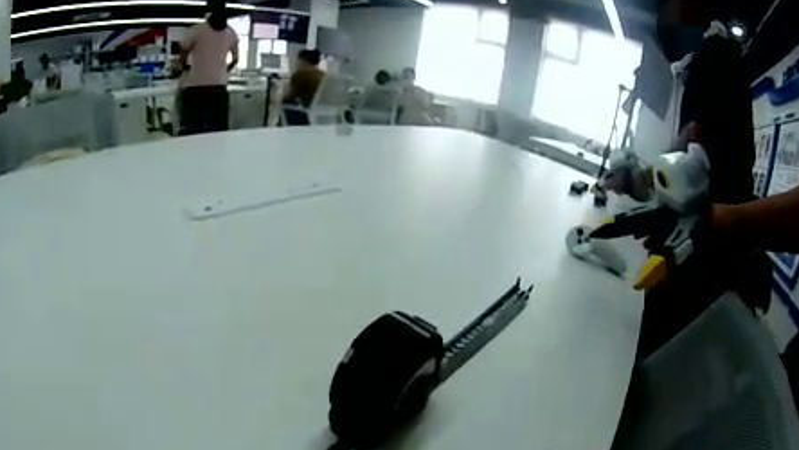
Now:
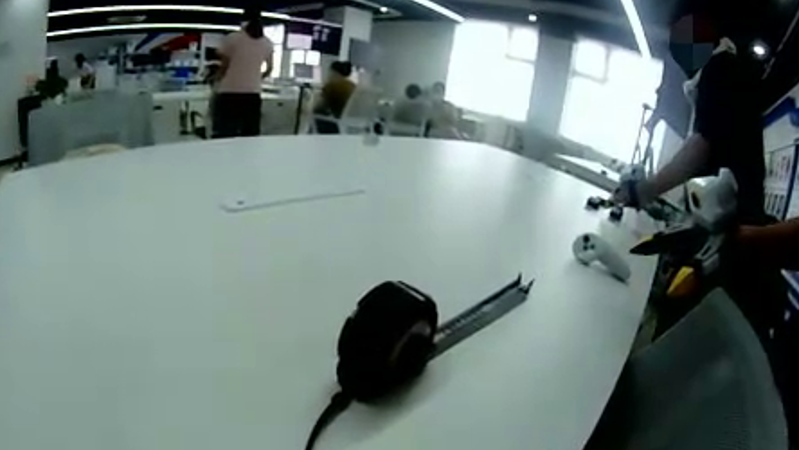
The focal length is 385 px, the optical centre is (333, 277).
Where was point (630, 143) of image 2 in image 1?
[606, 123]
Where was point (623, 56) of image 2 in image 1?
[595, 37]
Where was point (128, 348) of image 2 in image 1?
[91, 397]
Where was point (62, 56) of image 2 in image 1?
[27, 58]
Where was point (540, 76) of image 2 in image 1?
[511, 59]
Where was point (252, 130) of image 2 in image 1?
[220, 124]
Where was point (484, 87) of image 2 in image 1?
[455, 71]
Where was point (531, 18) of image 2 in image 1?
[502, 1]
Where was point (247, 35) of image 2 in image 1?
[210, 27]
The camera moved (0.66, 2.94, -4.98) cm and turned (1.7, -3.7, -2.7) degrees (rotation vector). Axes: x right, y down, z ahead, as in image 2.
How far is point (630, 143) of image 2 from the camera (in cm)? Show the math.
In image 1: (606, 123)
Lens distortion: too large to triangulate
Depth ≈ 364.2 cm
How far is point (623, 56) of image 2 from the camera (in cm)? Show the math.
In image 1: (595, 37)
Lens distortion: too large to triangulate
Depth ≈ 334.3 cm
